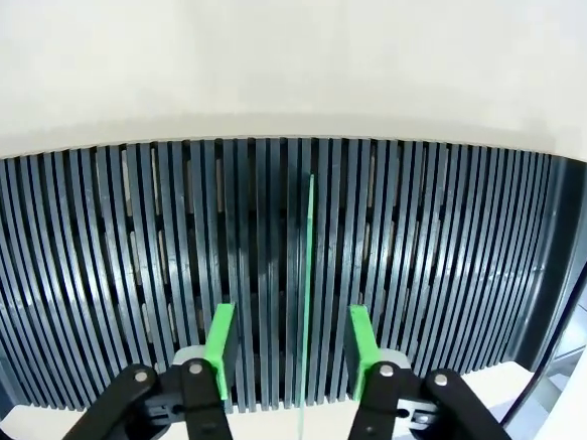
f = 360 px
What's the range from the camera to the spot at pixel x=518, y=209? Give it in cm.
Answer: 21.3
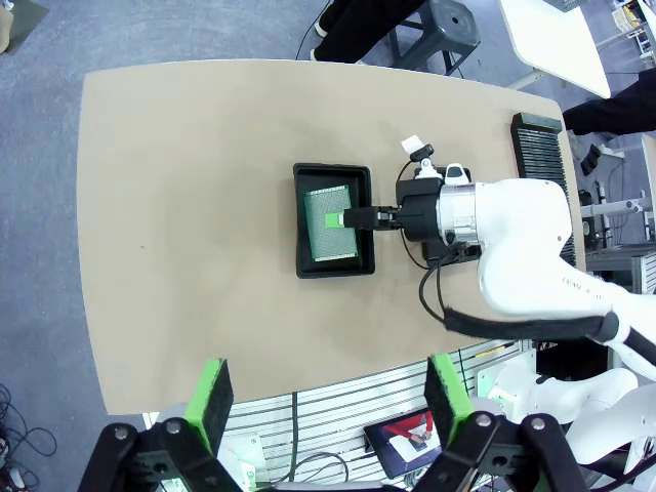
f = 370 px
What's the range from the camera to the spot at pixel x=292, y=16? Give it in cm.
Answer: 154.7
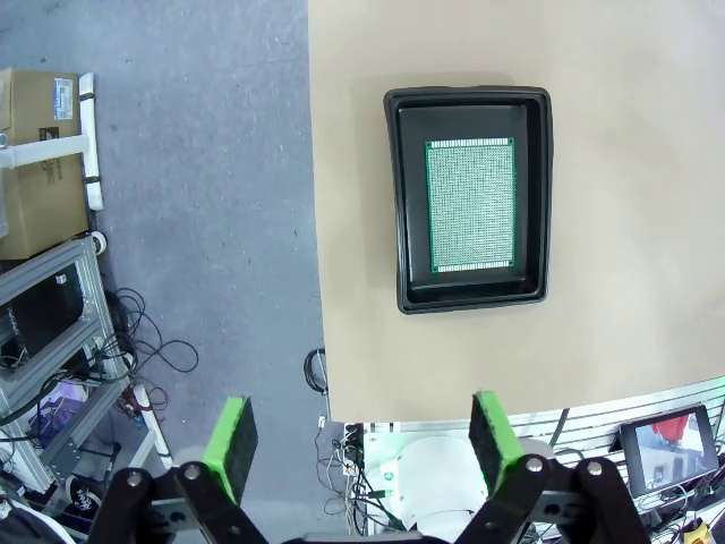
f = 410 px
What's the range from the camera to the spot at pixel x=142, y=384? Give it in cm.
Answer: 151.1
